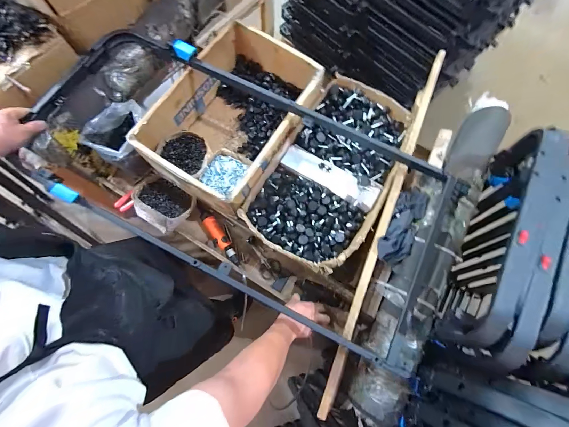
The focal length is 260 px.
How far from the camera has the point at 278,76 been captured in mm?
901

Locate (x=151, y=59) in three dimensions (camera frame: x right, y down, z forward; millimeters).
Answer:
(-413, -479, 794)

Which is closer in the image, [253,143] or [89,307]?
[89,307]

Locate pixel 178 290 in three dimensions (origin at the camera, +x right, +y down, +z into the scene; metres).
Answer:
(-0.379, 0.275, 0.911)

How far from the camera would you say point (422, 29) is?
3.499ft

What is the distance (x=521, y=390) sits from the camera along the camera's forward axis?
1.322 feet

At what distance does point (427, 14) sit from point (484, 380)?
1.255 metres

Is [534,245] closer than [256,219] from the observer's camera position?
Yes

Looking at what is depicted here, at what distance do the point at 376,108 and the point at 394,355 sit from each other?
2.322 ft

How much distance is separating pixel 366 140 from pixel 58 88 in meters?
0.830

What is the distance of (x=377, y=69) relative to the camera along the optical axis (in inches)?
53.03

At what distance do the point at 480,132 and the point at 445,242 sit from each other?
1.236 feet

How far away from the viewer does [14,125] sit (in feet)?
1.940

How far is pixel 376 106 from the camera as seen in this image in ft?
2.711

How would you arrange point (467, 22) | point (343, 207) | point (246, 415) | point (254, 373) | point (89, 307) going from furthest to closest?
point (467, 22), point (343, 207), point (254, 373), point (246, 415), point (89, 307)

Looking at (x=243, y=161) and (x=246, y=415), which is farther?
(x=243, y=161)

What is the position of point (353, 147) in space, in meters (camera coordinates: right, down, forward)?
(0.222, -0.213, 0.820)

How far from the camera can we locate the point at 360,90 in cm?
82.9

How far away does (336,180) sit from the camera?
78.7cm

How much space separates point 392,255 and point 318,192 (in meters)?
0.273

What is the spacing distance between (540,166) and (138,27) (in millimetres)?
1093

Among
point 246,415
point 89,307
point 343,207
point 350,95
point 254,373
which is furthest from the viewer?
point 350,95

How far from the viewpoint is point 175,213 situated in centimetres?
79.3
